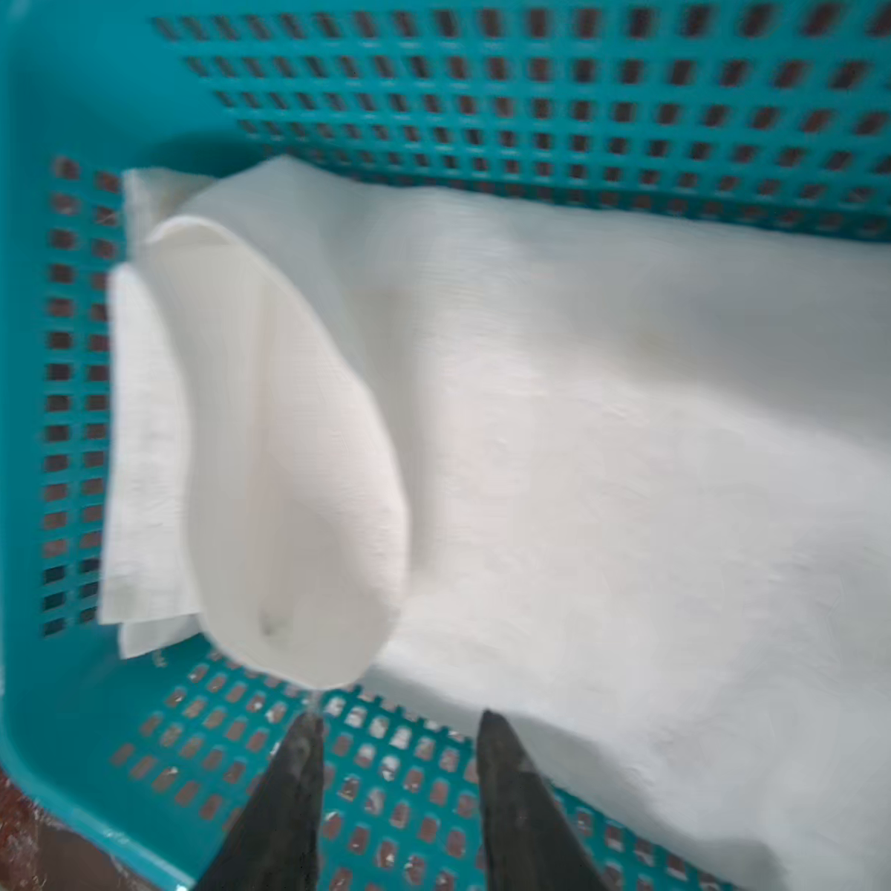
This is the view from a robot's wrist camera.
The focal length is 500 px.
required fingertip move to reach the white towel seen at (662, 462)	Right: 83 mm, then up: 15 mm, then forward: 72 mm.
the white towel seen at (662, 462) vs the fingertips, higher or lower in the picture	Higher.
